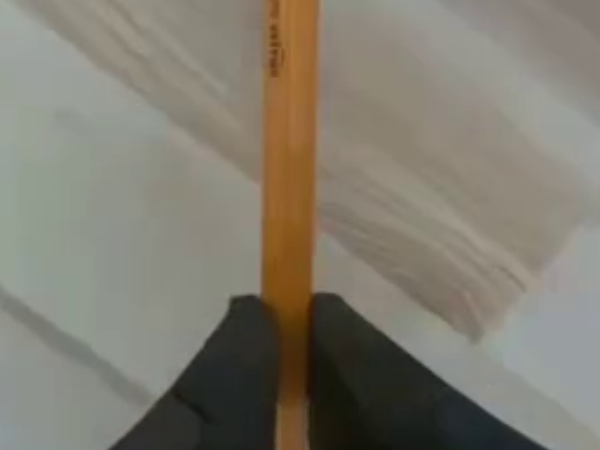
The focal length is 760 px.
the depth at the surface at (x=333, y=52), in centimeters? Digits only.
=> 13.5
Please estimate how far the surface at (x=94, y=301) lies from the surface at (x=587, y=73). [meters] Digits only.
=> 0.097
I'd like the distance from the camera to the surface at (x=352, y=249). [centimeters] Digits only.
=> 14.2
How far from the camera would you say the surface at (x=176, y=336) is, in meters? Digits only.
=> 0.142
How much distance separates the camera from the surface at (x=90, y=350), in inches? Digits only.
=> 5.5
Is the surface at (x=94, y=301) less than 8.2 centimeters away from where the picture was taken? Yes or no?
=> no
